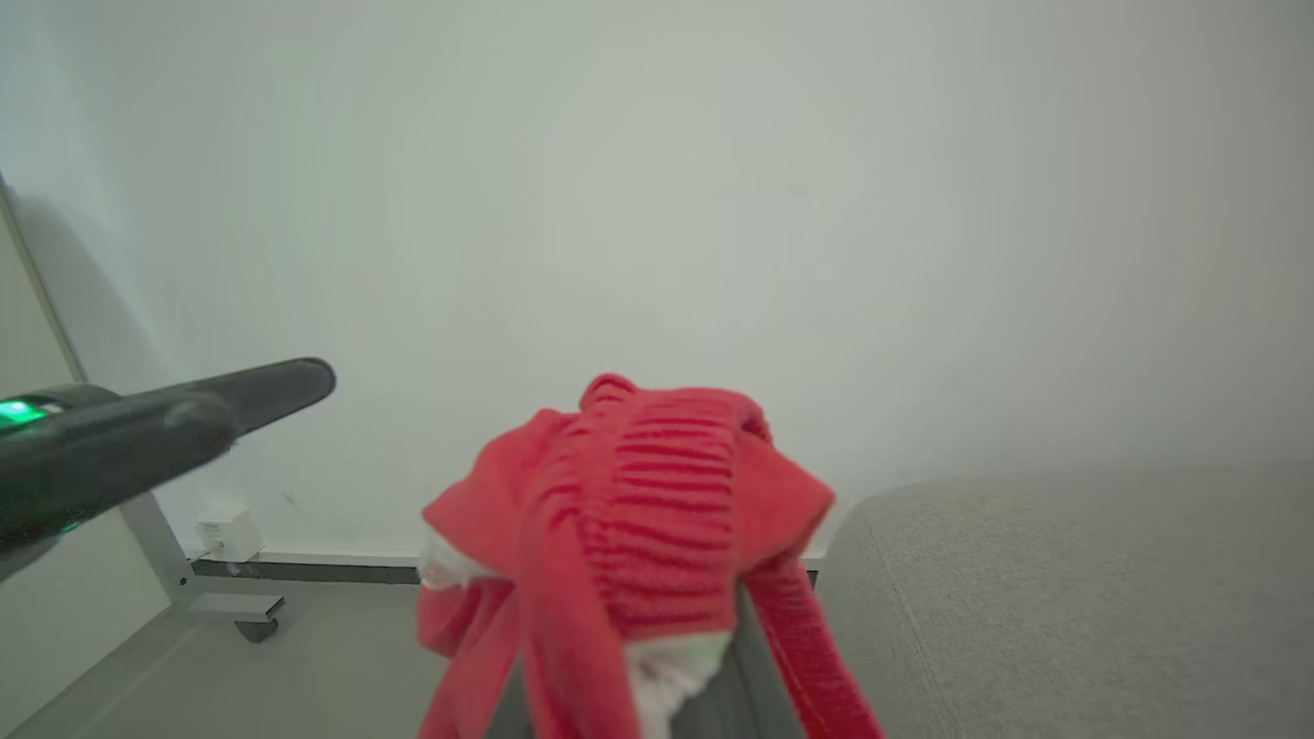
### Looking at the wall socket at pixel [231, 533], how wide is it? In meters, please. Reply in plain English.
From the image, the width of the wall socket at pixel [231, 533] is estimated at 0.10 meters.

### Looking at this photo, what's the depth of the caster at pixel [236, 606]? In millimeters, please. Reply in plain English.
The estimated depth of the caster at pixel [236, 606] from the camera is 795 millimeters.

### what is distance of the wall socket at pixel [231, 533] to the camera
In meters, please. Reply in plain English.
The z-distance from the camera to the wall socket at pixel [231, 533] is 0.88 meters.

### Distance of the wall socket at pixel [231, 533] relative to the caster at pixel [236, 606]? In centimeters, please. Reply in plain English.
The estimated distance from the wall socket at pixel [231, 533] to the caster at pixel [236, 606] is 15 centimeters.

